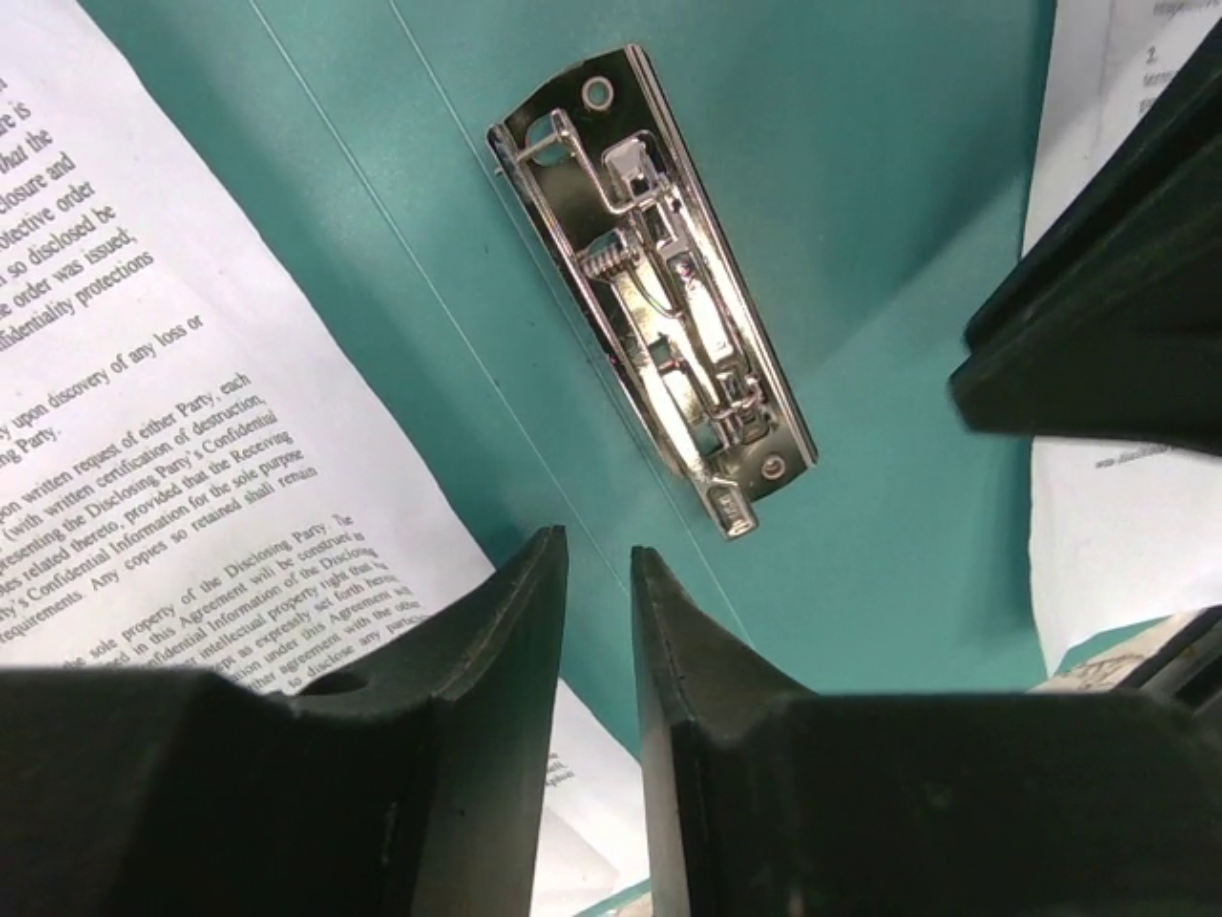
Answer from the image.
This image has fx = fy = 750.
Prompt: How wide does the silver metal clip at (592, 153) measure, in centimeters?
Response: Probably around 3.1cm.

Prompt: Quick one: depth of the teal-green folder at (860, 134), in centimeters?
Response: About 15.2cm from the camera.

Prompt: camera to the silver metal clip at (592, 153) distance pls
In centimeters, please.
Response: It's about 14.1cm away.

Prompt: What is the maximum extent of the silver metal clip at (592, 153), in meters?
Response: My estimate is 0.099m.

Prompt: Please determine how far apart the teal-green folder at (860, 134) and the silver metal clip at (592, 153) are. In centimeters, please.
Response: Looks like 5.6cm.

